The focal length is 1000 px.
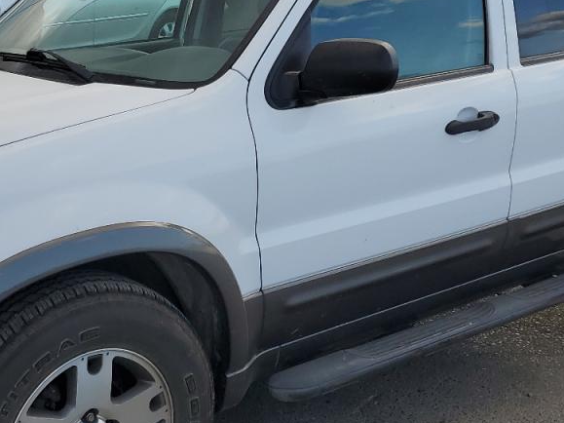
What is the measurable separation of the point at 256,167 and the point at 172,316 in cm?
49

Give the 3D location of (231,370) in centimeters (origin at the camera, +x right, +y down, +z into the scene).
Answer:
(-15, 47, 296)

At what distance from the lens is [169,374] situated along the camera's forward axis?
269 centimetres

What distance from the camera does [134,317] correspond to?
2.58m

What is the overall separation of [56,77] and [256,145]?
700 millimetres

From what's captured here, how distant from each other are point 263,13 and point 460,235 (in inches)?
41.8

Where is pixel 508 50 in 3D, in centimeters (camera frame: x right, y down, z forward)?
(79, -57, 361)

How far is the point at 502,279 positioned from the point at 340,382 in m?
1.00

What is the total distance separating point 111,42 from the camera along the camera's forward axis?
337cm

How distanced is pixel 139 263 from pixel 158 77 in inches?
22.5

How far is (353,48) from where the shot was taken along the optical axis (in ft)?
9.24

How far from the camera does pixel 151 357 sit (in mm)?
2637

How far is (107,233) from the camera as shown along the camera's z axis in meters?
2.52

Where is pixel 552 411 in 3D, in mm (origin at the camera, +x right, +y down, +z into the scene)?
(1003, 746, 3894)

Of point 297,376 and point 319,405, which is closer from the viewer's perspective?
point 297,376

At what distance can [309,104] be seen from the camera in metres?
2.96

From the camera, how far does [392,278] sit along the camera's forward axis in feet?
10.9

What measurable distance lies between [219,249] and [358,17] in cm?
94

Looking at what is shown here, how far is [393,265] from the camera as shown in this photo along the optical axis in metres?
3.31

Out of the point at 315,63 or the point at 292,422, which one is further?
the point at 292,422
